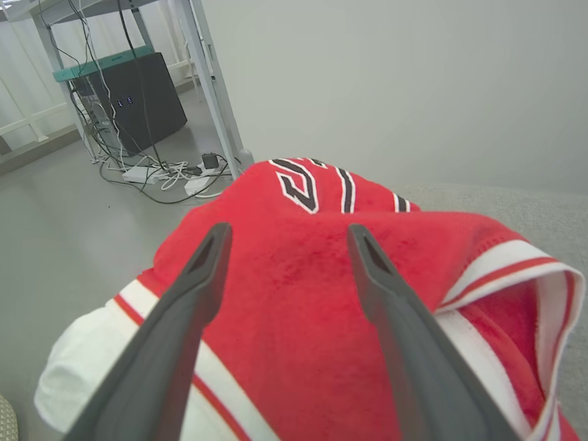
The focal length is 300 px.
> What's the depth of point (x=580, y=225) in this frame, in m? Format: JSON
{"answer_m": 0.244}
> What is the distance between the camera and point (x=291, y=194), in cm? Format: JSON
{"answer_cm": 14.9}
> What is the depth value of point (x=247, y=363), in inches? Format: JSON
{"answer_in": 4.9}
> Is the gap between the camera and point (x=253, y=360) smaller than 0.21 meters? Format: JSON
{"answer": true}
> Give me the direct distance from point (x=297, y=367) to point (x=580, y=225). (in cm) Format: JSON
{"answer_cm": 28.0}
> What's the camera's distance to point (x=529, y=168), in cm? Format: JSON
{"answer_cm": 52.8}
